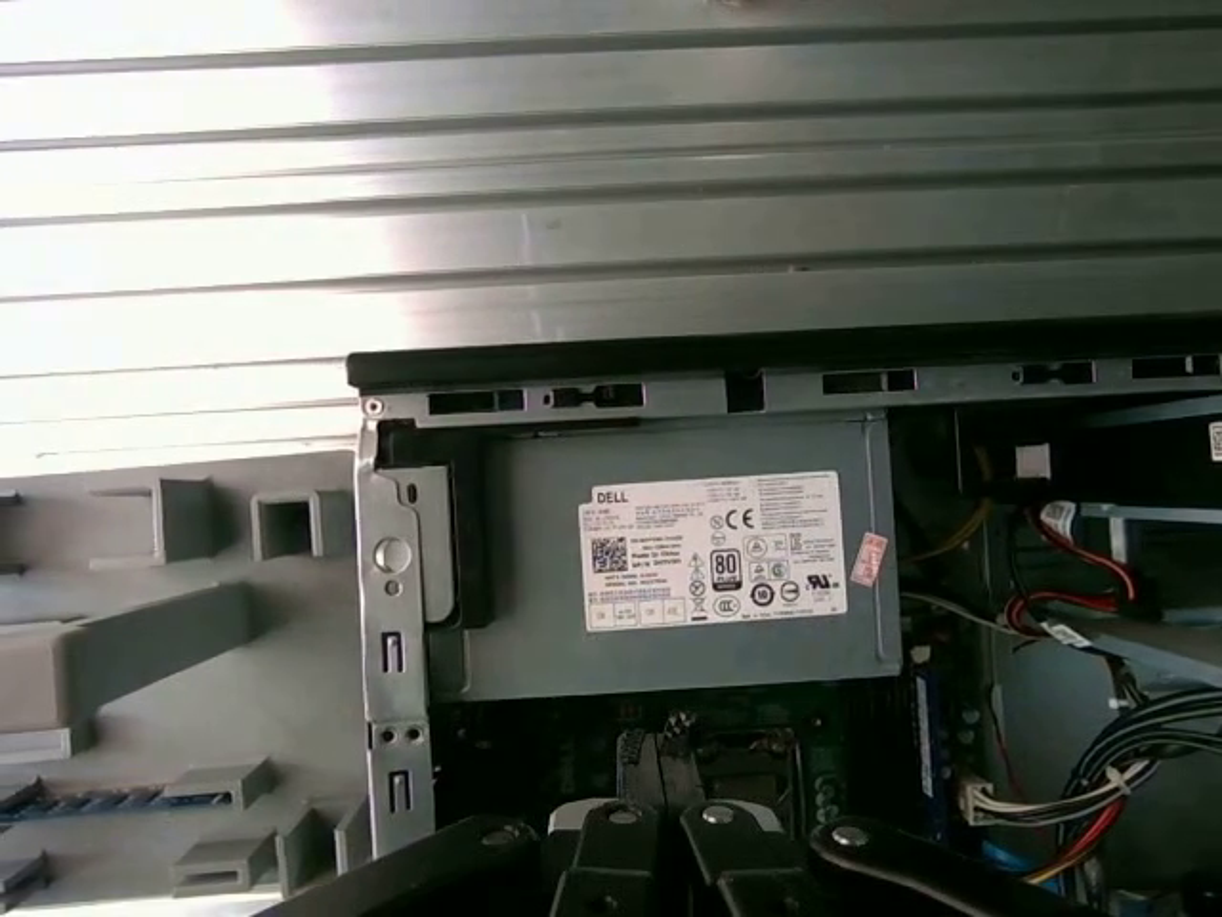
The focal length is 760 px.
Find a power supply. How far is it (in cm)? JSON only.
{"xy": [671, 554], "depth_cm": 22.3}
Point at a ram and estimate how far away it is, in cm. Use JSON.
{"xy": [77, 799], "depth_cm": 35.9}
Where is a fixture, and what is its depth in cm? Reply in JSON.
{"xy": [134, 640], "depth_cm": 27.3}
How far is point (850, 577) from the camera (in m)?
0.22
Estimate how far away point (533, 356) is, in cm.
21.0
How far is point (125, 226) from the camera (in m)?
0.38
